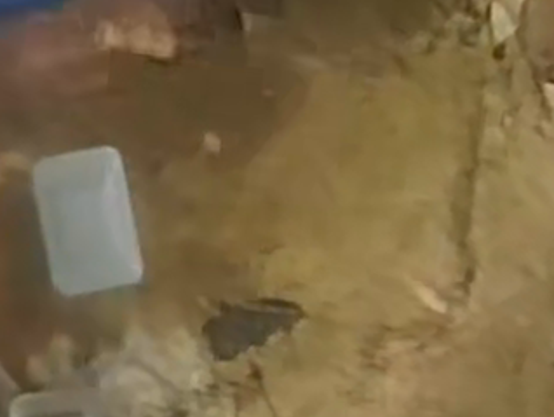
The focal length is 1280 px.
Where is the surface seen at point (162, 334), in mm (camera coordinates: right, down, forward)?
(-33, 37, 373)

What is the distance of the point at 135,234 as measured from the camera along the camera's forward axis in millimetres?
371

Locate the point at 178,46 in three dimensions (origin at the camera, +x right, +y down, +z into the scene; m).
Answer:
(-0.028, -0.047, 0.372)

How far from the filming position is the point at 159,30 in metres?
0.369

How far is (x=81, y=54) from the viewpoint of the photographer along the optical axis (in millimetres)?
368

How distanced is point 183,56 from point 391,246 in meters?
0.083

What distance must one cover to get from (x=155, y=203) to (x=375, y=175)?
0.217 ft

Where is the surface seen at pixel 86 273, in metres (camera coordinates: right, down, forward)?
(-0.055, 0.019, 0.369)

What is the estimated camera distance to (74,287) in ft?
1.209

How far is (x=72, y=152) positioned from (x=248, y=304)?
68mm

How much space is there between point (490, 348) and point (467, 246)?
1.23 inches

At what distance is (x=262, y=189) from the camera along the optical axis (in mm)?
380

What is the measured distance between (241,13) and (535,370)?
13.7 centimetres

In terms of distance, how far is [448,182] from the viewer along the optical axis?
393 millimetres

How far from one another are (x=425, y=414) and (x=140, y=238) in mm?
99

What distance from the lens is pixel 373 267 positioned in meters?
0.385

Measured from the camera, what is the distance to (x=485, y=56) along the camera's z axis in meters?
0.394

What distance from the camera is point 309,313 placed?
38.4cm
